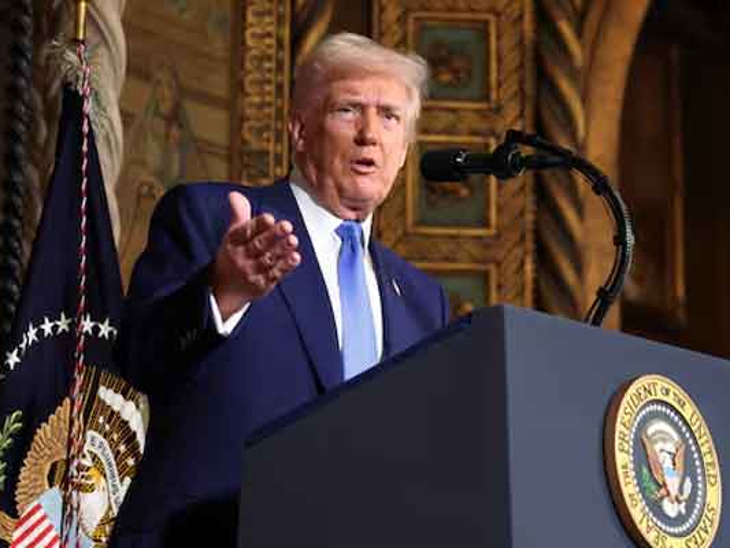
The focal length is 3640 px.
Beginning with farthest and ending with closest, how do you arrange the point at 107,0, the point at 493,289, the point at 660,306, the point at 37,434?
1. the point at 660,306
2. the point at 493,289
3. the point at 107,0
4. the point at 37,434

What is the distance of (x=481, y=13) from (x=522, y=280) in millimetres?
1075

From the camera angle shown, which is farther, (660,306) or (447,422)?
(660,306)

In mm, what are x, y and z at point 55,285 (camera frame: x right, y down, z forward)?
(-685, 26, 8054)

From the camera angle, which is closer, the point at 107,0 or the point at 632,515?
the point at 632,515

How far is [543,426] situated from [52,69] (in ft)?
17.4

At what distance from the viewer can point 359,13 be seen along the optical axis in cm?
1266

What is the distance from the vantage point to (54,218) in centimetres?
814

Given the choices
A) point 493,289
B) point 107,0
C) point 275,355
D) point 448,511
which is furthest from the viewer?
point 493,289

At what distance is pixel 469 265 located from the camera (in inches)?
483

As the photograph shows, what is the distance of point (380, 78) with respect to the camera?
6855 millimetres

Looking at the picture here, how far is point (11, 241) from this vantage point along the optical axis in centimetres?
917

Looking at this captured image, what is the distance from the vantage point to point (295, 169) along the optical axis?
6.93 metres

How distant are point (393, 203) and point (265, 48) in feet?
3.00

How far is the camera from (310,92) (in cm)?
693

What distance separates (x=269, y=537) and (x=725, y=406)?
658mm

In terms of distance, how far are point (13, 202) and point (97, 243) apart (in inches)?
44.0

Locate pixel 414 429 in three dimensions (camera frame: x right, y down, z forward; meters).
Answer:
(0.06, 0.20, 4.62)

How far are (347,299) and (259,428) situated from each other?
107cm

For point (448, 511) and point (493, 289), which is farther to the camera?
point (493, 289)

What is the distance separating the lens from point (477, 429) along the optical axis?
4.42 m

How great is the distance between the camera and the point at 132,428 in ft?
26.8

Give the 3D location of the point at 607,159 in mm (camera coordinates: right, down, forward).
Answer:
(858, -405, 12884)
